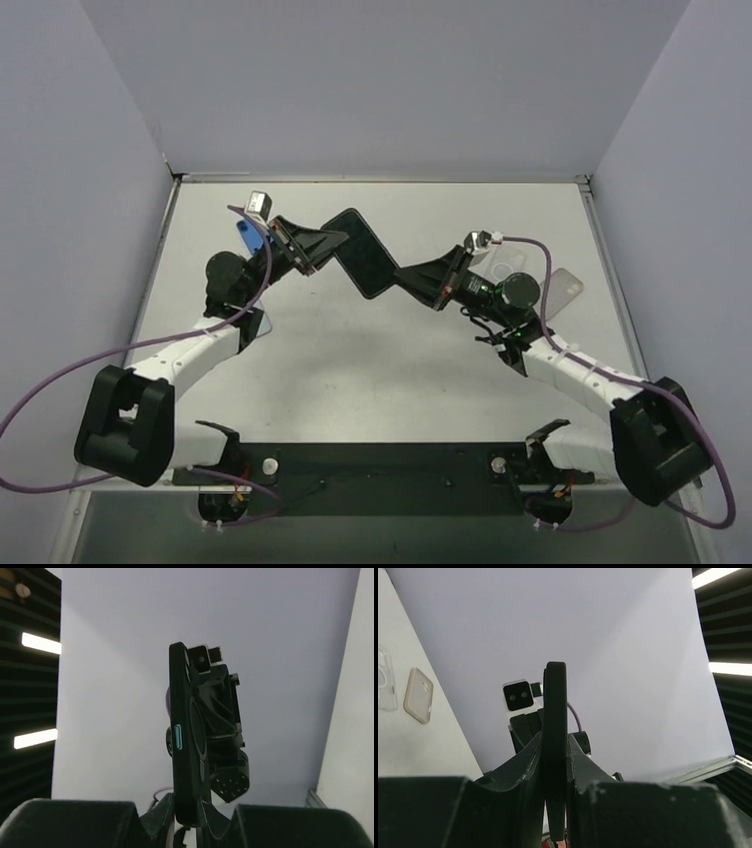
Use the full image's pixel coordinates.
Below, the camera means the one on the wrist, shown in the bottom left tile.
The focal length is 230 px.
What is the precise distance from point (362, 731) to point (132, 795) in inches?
27.91

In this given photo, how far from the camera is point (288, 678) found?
2.281 feet

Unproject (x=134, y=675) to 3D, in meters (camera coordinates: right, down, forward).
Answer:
(-0.168, -0.104, 0.757)

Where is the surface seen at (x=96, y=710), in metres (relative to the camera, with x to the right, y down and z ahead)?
(-0.310, 0.012, 0.798)

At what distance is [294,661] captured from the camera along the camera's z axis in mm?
685

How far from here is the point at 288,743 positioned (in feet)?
2.36

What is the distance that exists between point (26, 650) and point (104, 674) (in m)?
1.59

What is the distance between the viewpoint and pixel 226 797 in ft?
1.29

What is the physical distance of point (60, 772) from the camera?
851mm

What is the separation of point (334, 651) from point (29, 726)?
2.20 m

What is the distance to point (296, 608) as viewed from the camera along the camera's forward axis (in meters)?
0.67

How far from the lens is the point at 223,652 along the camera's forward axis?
2.355 ft

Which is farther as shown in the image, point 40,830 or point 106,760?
point 106,760

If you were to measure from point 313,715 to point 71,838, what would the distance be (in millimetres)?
774

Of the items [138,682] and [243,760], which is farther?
[138,682]

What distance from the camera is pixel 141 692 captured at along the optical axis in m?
0.76

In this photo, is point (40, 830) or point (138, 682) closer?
point (40, 830)
